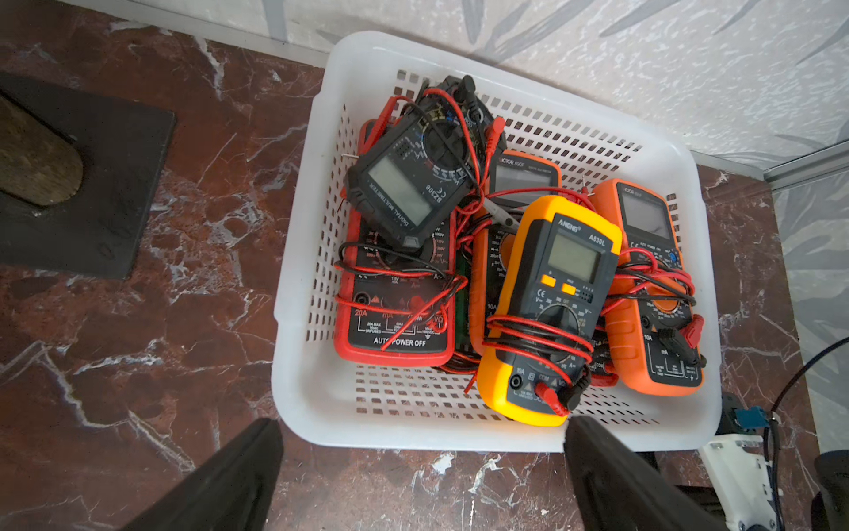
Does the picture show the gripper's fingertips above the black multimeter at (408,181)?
no

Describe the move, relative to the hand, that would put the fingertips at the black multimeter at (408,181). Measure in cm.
left 0.9 / up 4.5 / forward 13.5

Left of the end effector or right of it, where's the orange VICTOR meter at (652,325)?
right

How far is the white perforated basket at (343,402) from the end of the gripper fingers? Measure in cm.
11.2

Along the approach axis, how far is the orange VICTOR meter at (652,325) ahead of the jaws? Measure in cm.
12.5

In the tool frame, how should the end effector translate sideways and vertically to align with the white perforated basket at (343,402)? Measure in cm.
left 5.0 / down 7.2

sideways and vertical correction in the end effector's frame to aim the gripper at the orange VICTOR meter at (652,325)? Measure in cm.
right 18.1 / down 5.7

